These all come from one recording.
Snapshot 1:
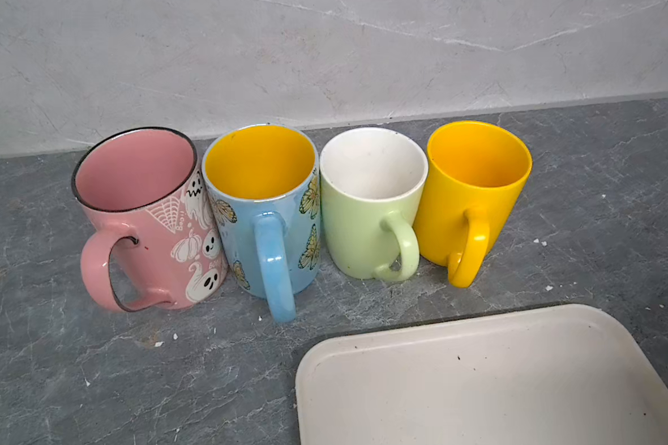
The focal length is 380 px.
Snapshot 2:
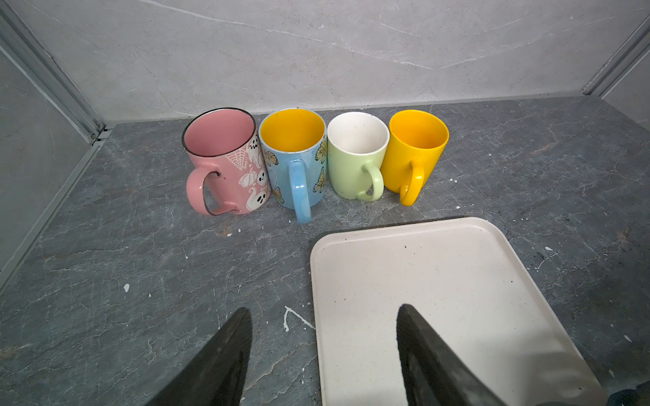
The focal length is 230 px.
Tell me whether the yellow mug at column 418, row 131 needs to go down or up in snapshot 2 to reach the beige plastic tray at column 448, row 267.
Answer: down
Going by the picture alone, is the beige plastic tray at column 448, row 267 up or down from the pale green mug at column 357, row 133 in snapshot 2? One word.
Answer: down
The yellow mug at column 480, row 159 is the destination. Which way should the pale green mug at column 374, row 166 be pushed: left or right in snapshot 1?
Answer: right
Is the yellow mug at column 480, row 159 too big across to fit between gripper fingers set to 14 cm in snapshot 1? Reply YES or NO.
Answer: NO
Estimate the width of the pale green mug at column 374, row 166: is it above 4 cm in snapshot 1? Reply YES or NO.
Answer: YES
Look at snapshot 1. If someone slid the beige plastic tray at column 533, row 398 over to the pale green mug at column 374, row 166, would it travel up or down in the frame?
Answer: up
